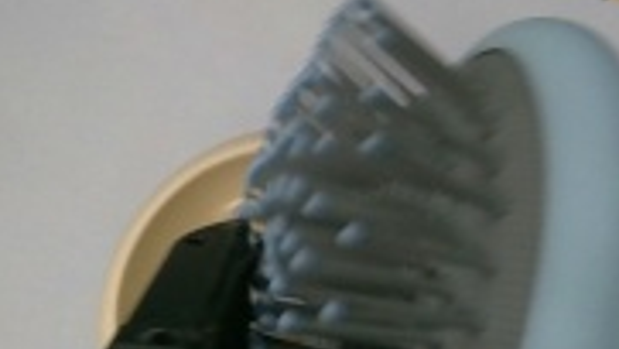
### What's the range from the camera to pixel (x=46, y=22)? Answer in a sentence.
Pixel (x=46, y=22) has a depth from the camera of 414 mm.

### Check whether pixel (x=217, y=131) lies at a greater depth than the hairbrush near (x=501, y=299). Reply YES or NO.
YES.

### Is pixel (x=73, y=313) nearer the camera than pixel (x=545, y=169), or is it the reverse? Answer in a sentence.
Pixel (x=73, y=313) and pixel (x=545, y=169) differ in depth, and the closer of them is pixel (x=545, y=169).

### Can you estimate how far the hairbrush near (x=501, y=299) is from pixel (x=165, y=35)? Answer in a sentence.
Going straight from pixel (x=165, y=35) to the hairbrush near (x=501, y=299) covers 324 mm.

### Which of pixel (x=165, y=35) and pixel (x=251, y=272) is at the front, depth-wise? Answer in a sentence.
Between pixel (x=165, y=35) and pixel (x=251, y=272), the one more in the foreground is pixel (x=251, y=272).

### Estimate the camera's range to pixel (x=224, y=29). Answer in a sentence.
From the viewpoint of this photo, pixel (x=224, y=29) is 368 mm away.

### So how far is pixel (x=46, y=22) from pixel (x=217, y=131)? Answer in a sentence.
Pixel (x=46, y=22) and pixel (x=217, y=131) sit about 141 mm from each other.

### Please give distance of pixel (x=251, y=272) from pixel (x=73, y=313). Answer in a sentence.
The direct distance between pixel (x=251, y=272) and pixel (x=73, y=313) works out to 251 mm.

